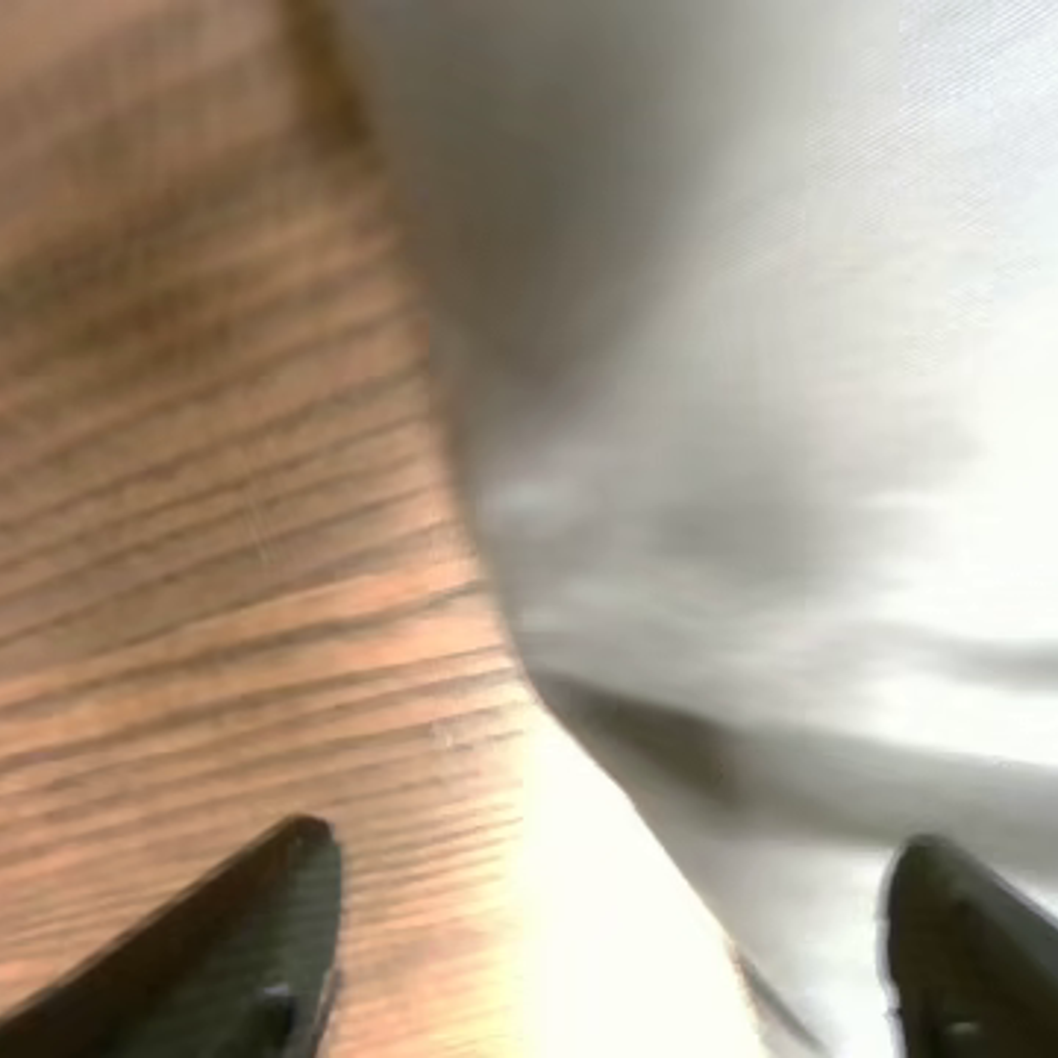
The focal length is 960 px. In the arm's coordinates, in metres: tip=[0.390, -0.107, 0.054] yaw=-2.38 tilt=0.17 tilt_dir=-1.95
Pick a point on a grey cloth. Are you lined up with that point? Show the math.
Grey cloth: pixel (1000, 318)
Going straight down, the gripper lands at: (555, 598)
Gap right in the image ≈ 0.069 m
Gap up in the image ≈ 0.043 m
Image right, in the arm's axes = (cos(yaw), sin(yaw)) = (cos(-2.38), sin(-2.38)) = (-0.724, -0.690)
Image up, in the arm's axes = (-sin(yaw), cos(yaw)) = (0.690, -0.724)
Move = gap right · image right + gap up · image up = 0.069 · (-0.724, -0.690) + 0.043 · (0.690, -0.724) = (-0.020, -0.079) m
Goal = tip + move = (0.390, -0.107) + (-0.020, -0.079) = (0.370, -0.186) m
Length of the move = √((-0.020)² + (-0.079)²) = 0.081 m
Lined up (within 0.02 m)? 0.081 ≥ 0.02, so no
